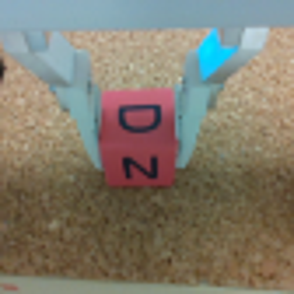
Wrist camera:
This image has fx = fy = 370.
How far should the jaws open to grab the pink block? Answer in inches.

1.3

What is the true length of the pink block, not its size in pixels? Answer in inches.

1.8

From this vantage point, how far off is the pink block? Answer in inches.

6.5

